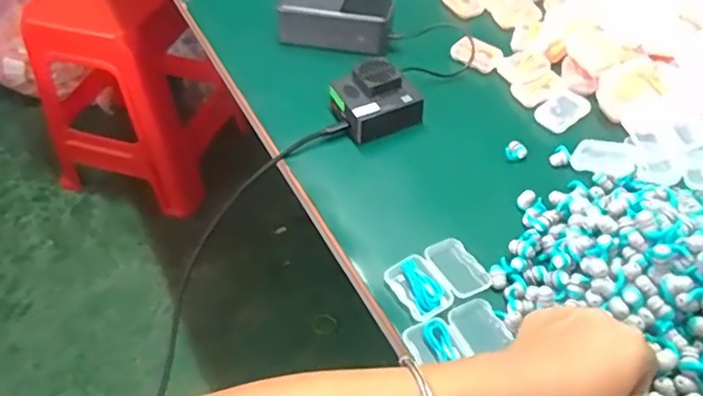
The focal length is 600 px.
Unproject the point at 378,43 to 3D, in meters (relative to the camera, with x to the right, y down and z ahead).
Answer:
(0.032, -0.183, 0.713)

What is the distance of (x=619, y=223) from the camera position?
473mm

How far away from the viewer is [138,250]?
1485 millimetres

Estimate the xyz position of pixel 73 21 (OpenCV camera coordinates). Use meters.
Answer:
(-0.630, -0.401, 1.366)

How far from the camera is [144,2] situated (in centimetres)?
135.0

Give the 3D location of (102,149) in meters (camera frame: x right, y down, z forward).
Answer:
(-0.629, -0.122, 1.526)

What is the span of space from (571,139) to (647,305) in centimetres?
23.3

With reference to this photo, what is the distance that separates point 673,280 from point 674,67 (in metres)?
0.319

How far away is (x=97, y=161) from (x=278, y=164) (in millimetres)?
1101

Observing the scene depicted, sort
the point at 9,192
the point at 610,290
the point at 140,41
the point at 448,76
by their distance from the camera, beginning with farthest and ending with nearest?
the point at 9,192 → the point at 140,41 → the point at 448,76 → the point at 610,290

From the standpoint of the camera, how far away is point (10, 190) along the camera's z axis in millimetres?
1713

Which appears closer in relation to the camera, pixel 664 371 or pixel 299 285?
pixel 664 371

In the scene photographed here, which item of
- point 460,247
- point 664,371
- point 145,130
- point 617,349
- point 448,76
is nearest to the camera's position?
point 617,349

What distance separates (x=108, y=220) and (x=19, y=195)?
34.2cm

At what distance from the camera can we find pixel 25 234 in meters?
1.565

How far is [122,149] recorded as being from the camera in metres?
1.516

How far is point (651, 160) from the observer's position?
1.860 feet

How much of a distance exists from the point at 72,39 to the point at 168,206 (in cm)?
45.0

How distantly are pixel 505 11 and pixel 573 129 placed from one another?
0.213 metres

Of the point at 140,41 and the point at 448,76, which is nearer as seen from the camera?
the point at 448,76

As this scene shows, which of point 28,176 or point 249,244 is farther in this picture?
point 28,176

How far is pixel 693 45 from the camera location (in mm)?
649

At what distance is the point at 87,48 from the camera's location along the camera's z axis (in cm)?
135.0
